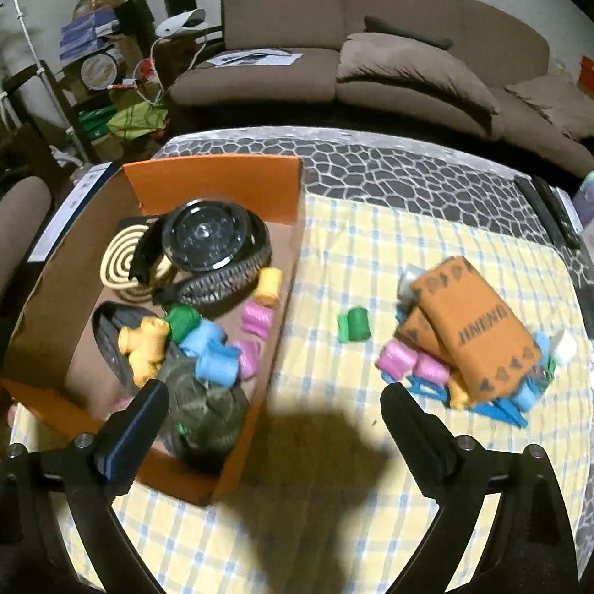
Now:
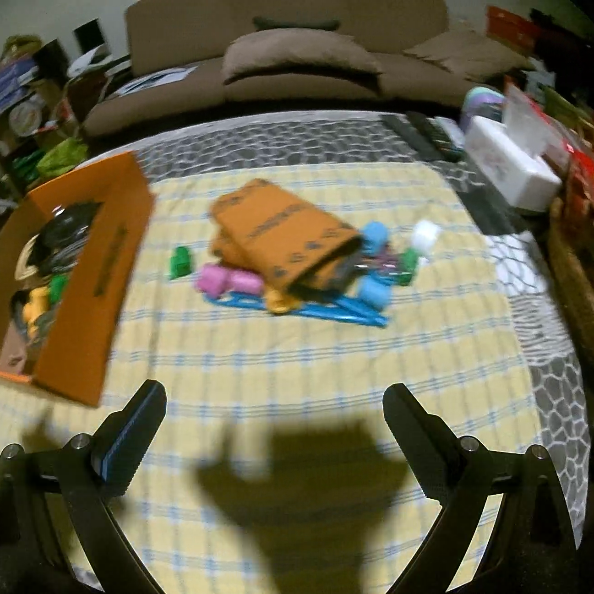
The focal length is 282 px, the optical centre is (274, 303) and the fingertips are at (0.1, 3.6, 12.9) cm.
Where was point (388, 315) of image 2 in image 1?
[526, 417]
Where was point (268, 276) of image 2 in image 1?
[472, 384]
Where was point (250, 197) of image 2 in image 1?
[459, 282]
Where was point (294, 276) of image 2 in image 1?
[499, 394]
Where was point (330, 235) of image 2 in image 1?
[527, 355]
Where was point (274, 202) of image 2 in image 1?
[481, 297]
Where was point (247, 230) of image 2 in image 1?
[459, 326]
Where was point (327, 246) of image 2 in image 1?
[525, 367]
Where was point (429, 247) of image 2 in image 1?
[566, 358]
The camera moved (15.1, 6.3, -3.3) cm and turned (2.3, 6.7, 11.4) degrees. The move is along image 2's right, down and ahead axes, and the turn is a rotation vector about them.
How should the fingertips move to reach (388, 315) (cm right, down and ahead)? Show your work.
In image 1: (526, 417)
Lens distortion: too large to triangulate
Estimated depth ~ 24.7 cm
Right of the camera ~ 10.6 cm
Down from the camera ~ 1.2 cm
Offset = (right, down, depth) - fingertips = (10.6, 1.2, 24.7) - (0.1, 3.6, 12.9) = (10.5, -2.4, 11.8) cm
If I closed now, would that point be between the fingertips? no
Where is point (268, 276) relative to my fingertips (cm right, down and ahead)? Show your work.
In image 1: (472, 384)
Lens distortion: too large to triangulate
Estimated depth ~ 22.6 cm
Right of the camera = (x - centre x) * depth / focal length = (268 - 274) * 22.6 / 282 = -0.5 cm
Down from the camera = (y - centre y) * depth / focal length = (276 - 303) * 22.6 / 282 = -2.2 cm
Offset = (right, down, depth) - fingertips = (-0.5, -2.2, 22.6) - (0.1, 3.6, 12.9) = (-0.6, -5.8, 9.7) cm
If I closed now, would that point be between the fingertips? no
